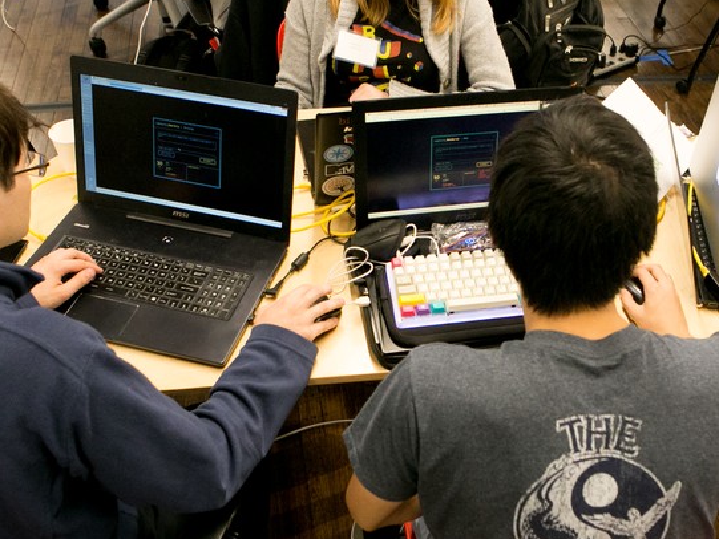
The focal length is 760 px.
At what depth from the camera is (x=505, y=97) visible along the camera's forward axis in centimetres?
149

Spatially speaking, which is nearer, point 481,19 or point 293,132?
point 293,132

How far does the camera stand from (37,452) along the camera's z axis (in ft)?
3.50

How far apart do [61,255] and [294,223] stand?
1.55 feet

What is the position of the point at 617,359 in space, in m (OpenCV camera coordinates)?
(0.32, 0.11, 0.92)

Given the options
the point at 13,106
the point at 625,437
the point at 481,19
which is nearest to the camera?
the point at 625,437

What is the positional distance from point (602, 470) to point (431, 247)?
771 millimetres

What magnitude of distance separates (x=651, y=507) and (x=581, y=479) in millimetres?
105

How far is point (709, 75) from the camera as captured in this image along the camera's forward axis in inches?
143

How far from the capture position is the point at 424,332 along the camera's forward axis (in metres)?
1.44

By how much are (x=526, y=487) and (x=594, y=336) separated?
0.70 ft

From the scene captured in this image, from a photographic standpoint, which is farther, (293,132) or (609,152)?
(293,132)

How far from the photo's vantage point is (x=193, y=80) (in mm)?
1470

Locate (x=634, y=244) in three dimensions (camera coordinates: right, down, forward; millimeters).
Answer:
(366, -32, 974)

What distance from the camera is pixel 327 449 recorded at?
226 cm

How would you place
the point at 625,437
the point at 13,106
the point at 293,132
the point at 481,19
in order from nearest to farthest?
the point at 625,437, the point at 13,106, the point at 293,132, the point at 481,19

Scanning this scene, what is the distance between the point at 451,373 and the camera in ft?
3.12

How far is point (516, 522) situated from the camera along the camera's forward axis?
3.10ft

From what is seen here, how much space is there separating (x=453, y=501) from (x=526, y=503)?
99 millimetres

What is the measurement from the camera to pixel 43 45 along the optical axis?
151 inches

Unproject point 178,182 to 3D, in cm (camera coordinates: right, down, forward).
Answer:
(-37, -18, 161)

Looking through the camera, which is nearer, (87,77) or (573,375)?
(573,375)

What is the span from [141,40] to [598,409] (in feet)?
11.4
